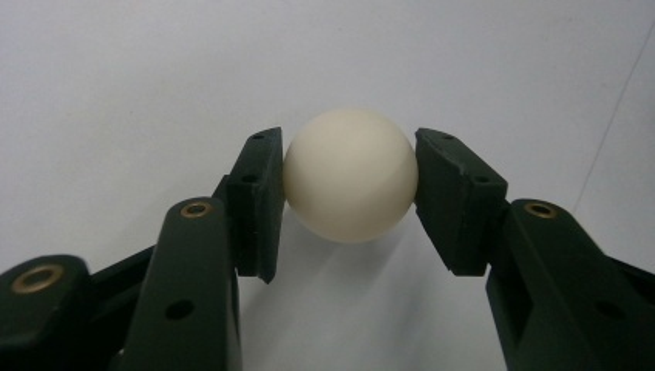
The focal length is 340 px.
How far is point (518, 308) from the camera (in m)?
0.071
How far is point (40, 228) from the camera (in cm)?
11.1
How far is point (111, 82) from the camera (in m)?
0.139
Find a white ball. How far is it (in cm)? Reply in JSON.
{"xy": [351, 167], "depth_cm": 8.8}
